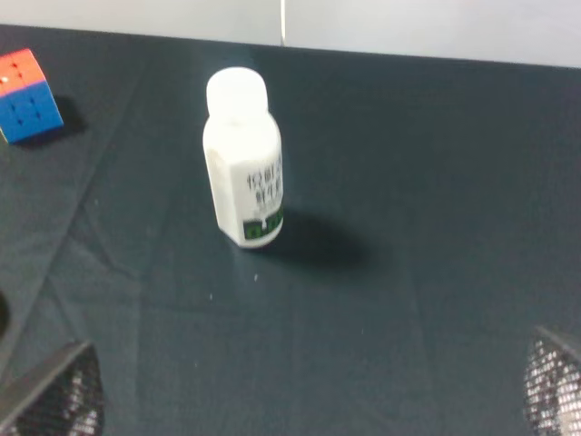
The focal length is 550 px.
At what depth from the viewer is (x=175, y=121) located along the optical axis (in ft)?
1.879

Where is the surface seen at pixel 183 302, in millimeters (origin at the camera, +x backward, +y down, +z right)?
(-446, 68, -87)

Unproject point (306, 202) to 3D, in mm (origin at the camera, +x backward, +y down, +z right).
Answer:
(-510, -15, 13)

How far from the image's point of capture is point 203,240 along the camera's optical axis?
19.01 inches

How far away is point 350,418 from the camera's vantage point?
1.295 ft

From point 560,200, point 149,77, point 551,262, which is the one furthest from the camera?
point 149,77

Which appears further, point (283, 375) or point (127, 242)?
point (127, 242)

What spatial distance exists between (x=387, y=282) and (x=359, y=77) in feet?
0.862

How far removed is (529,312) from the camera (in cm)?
44.5

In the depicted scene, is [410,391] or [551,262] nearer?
[410,391]

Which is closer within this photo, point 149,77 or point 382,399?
point 382,399

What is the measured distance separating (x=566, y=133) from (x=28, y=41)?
0.603 meters

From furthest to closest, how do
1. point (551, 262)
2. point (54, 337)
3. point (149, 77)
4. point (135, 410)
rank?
1. point (149, 77)
2. point (551, 262)
3. point (54, 337)
4. point (135, 410)

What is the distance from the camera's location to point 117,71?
61.9 cm

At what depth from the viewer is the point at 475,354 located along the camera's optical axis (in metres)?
0.424

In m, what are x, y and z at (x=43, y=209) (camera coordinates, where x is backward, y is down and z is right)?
(-0.501, -0.008, -0.224)

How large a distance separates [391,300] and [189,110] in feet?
0.960

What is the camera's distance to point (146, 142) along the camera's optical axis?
553 mm

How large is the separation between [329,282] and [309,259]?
27 millimetres

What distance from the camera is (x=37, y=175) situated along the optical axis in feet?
1.724

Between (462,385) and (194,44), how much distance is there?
0.472 metres

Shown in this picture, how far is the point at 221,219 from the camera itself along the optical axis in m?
0.472

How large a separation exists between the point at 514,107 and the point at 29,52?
0.495m
